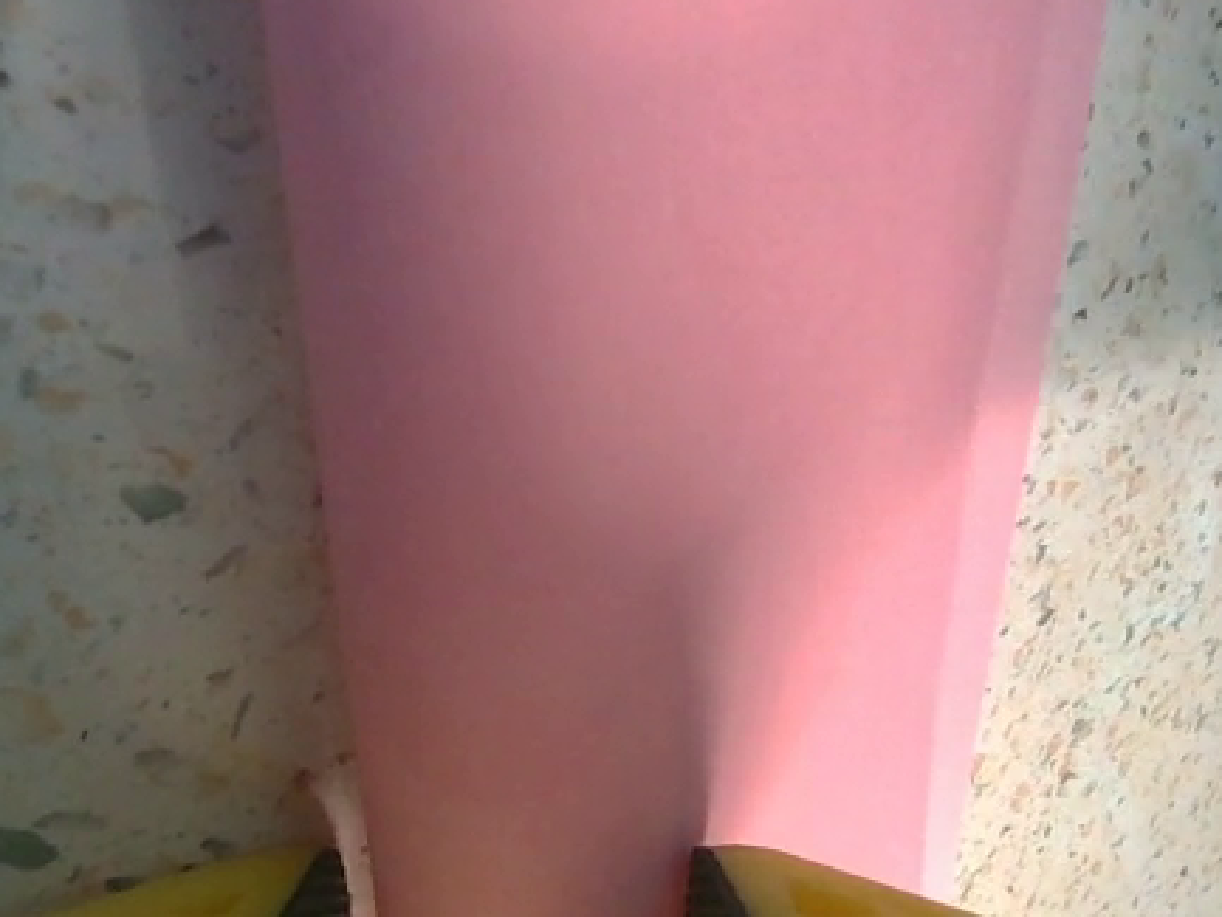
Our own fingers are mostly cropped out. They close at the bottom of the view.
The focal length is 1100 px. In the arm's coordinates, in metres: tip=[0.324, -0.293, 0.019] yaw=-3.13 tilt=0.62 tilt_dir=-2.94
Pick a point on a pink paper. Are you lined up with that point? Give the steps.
Pink paper: pixel (681, 125)
Where the gripper would land if lowered straight down: (495, 879)
Error right in the picture ≈ 0.018 m
Error up in the picture ≈ 0.062 m
Picture right, in the arm's axes = (cos(yaw), sin(yaw)) = (cos(-3.13), sin(-3.13)) = (-1.000, -0.012)
Picture up, in the arm's axes = (-sin(yaw), cos(yaw)) = (0.012, -1.000)
Move = error right × picture right + error up × picture up = 0.018 × (-1.000, -0.012) + 0.062 × (0.012, -1.000) = (-0.017, -0.062) m
Target = tip + move = (0.324, -0.293) + (-0.017, -0.062) = (0.307, -0.355) m
Length of the move = √((-0.017)² + (-0.062)²) = 0.064 m
Lined up (within 0.02 m)? 0.064 ≥ 0.02, so no
